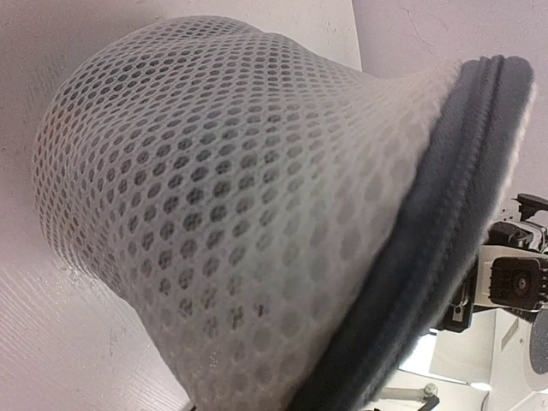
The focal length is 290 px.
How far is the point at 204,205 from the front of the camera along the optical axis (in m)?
0.06

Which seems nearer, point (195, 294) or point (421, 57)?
point (195, 294)

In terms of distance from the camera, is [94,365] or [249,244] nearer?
[249,244]

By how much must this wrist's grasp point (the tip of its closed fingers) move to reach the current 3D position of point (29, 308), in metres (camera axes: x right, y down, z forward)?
(-0.135, 0.009, 0.028)

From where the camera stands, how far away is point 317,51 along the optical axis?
0.37m

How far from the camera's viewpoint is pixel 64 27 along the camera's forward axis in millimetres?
116

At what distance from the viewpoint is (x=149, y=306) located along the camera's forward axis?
0.200ft

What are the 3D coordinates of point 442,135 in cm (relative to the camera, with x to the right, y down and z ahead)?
(3.5, -1.3, 5.0)

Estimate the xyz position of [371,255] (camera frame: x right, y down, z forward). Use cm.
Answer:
(1.8, 0.9, 4.7)

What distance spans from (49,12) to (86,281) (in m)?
0.16

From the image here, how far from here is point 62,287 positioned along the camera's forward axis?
0.14m

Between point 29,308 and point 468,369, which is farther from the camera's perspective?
point 468,369

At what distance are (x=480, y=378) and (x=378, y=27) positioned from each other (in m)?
5.26

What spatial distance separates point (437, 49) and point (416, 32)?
5.4 cm

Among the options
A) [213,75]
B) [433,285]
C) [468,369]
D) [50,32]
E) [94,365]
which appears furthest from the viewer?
[468,369]

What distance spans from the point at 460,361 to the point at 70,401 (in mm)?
5440

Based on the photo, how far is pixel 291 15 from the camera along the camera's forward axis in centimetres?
30.1

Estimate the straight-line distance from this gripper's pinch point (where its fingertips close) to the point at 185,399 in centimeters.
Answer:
22.0

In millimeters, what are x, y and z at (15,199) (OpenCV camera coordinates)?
(-131, -1, 113)

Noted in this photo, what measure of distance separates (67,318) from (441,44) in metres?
0.70

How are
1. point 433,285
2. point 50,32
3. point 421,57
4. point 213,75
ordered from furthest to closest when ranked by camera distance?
1. point 421,57
2. point 50,32
3. point 213,75
4. point 433,285

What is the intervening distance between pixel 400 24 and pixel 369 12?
69mm

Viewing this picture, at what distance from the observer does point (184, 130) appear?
7.2cm

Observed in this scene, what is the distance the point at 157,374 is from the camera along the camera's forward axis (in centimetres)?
20.7

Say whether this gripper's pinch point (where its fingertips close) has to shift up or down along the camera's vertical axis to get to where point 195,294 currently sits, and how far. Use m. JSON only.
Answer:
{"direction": "up", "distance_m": 0.034}

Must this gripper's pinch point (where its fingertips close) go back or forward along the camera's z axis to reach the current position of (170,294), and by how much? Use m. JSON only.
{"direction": "back", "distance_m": 0.035}

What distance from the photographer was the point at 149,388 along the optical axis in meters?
0.20
